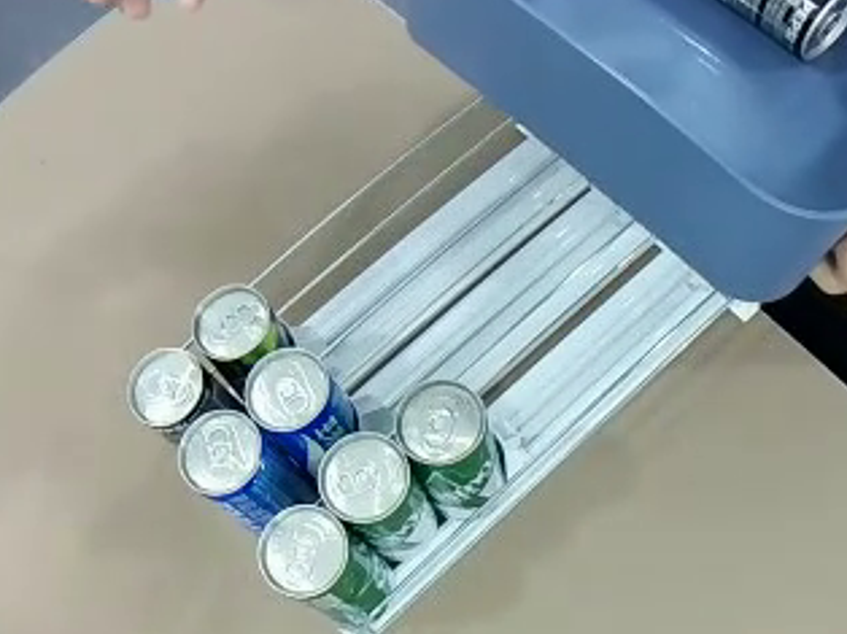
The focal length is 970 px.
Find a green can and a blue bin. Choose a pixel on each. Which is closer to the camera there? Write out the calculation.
Green can: at (451, 449), depth: about 53.1 cm
Blue bin: at (613, 76), depth: about 38.9 cm
Comparison: 38.9 < 53.1
Closer to the camera: blue bin
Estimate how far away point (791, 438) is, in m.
0.675
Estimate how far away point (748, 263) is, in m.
0.432
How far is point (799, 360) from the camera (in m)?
0.691
